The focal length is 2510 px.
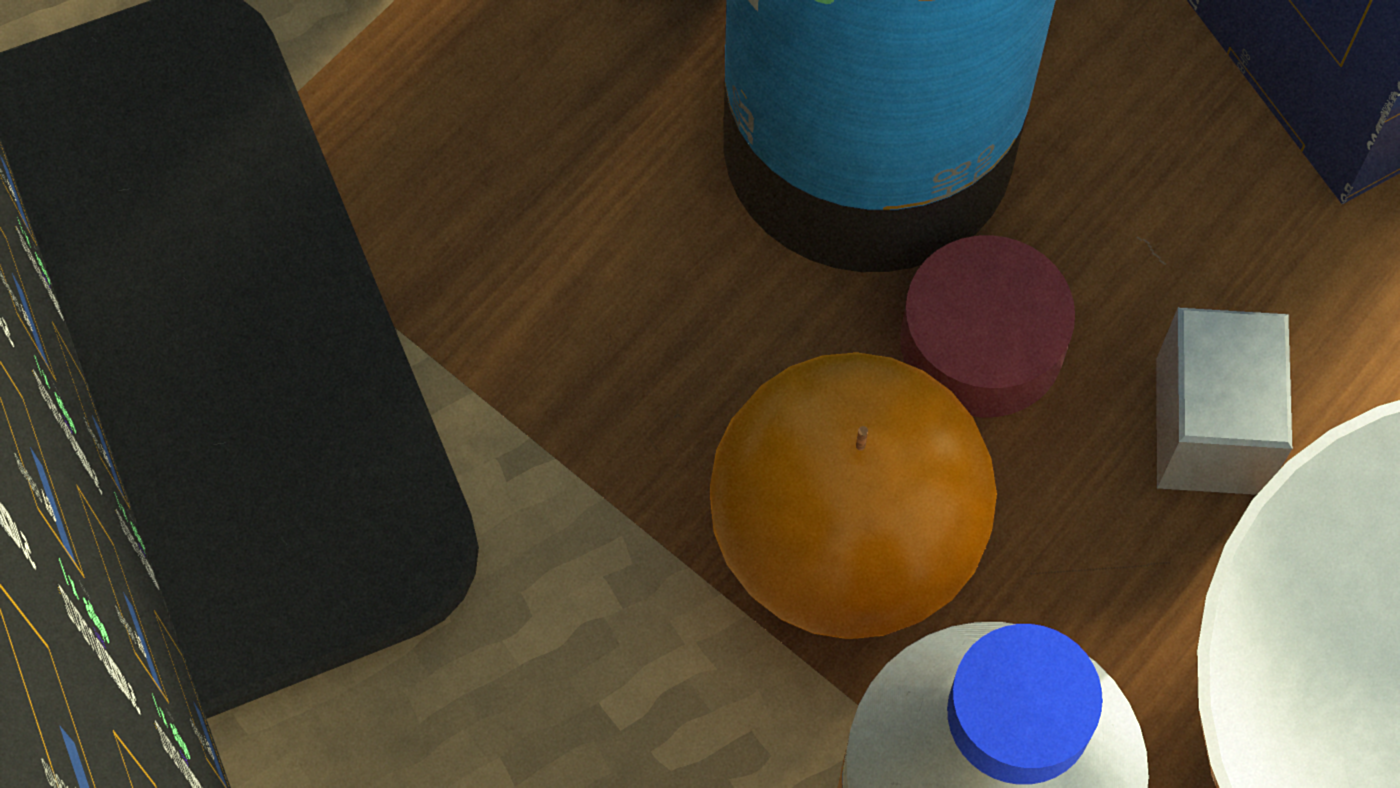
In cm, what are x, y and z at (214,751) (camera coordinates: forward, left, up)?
(57.2, 11.1, -8.2)

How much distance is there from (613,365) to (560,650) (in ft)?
0.29

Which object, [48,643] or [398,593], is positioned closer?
[48,643]

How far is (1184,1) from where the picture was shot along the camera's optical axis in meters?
0.78

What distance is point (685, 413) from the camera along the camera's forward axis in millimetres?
720

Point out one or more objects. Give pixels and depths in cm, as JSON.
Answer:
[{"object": "block", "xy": [1223, 401], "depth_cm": 68.1}]

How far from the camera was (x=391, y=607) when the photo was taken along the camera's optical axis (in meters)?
0.69

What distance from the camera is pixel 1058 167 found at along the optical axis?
0.75 metres

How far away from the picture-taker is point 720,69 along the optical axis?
2.511ft

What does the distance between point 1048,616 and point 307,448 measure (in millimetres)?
213

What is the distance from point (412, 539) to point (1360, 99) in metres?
0.29

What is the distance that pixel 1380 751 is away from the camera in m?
0.68

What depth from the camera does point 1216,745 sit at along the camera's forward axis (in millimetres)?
617

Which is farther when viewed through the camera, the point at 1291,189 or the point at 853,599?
the point at 1291,189

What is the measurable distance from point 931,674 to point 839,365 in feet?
0.45

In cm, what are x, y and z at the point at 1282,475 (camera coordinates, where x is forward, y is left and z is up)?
(64.5, -15.0, -2.1)

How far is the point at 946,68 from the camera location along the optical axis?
0.63 metres

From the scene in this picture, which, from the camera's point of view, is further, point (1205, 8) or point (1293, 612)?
point (1205, 8)
